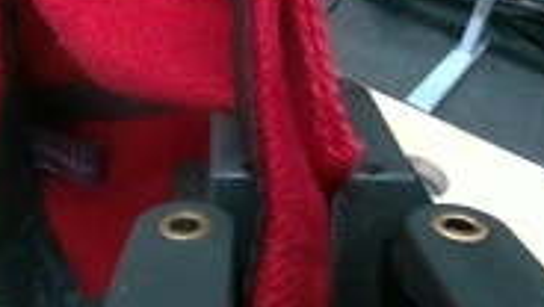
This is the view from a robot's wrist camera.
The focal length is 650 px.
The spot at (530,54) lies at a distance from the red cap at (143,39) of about seventy-nine inches.
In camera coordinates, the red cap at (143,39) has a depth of five inches.
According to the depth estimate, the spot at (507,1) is eighty-four inches from the camera.
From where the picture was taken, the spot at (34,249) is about six inches away.
